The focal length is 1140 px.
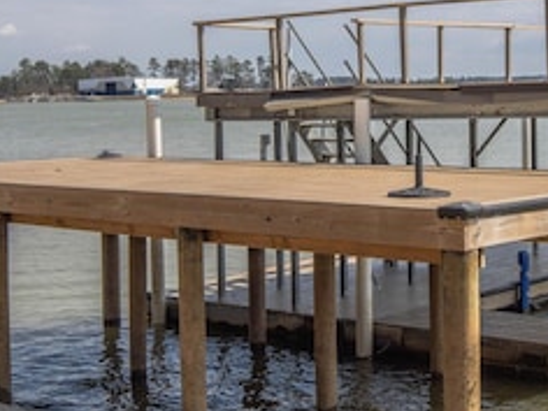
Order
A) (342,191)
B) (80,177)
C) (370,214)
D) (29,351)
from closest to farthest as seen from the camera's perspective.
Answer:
(370,214)
(342,191)
(80,177)
(29,351)

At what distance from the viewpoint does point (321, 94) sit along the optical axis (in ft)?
53.6

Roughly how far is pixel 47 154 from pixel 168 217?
5171cm

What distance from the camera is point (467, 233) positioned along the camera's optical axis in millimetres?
8402

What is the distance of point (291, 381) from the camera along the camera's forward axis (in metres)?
14.8

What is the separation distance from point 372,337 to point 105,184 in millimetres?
4855

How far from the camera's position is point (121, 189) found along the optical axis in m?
11.6

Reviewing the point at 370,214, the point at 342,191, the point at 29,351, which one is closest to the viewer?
the point at 370,214

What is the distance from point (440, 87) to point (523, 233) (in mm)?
6361

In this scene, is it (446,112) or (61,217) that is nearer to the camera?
(61,217)

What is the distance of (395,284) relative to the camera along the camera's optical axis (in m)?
18.6

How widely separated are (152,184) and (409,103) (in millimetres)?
4377

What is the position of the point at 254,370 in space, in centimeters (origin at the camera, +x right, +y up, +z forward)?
(-25, -217, 1541)

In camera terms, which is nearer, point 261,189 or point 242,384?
point 261,189

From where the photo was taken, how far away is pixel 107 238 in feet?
55.5

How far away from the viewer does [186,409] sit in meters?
11.2

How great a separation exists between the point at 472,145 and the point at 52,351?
24.8 feet

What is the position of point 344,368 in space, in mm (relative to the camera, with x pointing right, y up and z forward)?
(926, -2100, 15083)

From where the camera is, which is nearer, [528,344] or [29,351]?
[528,344]

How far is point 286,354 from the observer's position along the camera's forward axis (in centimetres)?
1630

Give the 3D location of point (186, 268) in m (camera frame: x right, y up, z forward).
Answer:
(-0.81, -0.58, 10.84)

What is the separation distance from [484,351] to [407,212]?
6289 millimetres

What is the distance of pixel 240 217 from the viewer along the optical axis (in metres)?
10.3
